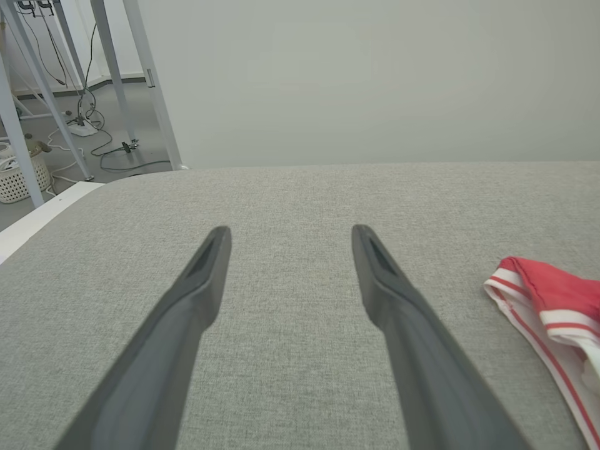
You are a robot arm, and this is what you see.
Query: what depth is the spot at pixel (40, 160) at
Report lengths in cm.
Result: Around 112.6 centimetres.
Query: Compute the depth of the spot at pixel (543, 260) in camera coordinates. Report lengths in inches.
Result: 9.7 inches.
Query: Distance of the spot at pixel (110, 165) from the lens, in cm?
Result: I'd estimate 132.1 centimetres.
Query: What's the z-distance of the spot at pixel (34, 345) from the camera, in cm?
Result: Close to 20.9 centimetres.
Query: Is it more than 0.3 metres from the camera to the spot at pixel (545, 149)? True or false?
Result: True
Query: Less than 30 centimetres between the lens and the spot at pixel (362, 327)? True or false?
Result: True
